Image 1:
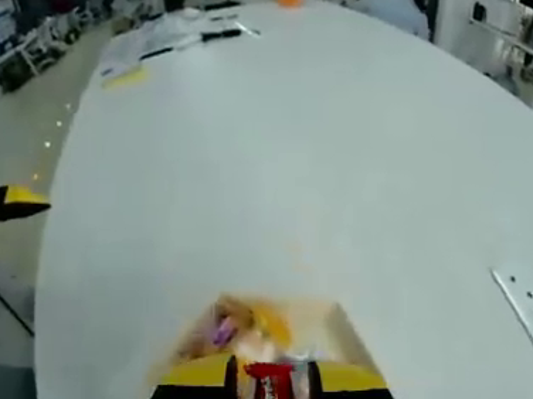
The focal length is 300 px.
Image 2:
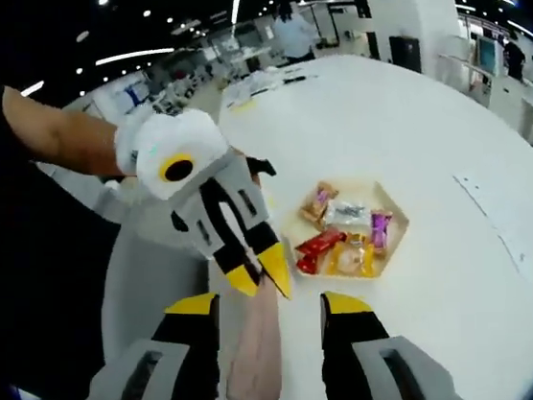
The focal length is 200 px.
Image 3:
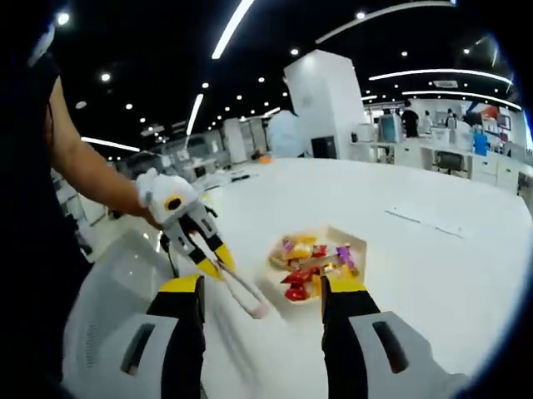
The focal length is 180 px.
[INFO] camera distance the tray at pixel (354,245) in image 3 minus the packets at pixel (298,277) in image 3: 68mm
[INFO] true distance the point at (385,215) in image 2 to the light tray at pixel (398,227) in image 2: 33mm
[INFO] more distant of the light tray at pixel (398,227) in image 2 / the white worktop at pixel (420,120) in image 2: the white worktop
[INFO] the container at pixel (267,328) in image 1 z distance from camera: 249mm
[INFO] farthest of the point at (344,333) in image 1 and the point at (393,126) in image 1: the point at (393,126) in image 1
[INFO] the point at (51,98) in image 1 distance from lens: 3103mm
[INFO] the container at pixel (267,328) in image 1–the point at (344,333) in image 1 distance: 71mm
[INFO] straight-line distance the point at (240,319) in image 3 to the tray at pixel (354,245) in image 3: 264mm
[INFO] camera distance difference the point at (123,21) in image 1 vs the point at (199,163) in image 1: 3959mm
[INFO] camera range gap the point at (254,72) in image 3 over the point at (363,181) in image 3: 2516mm
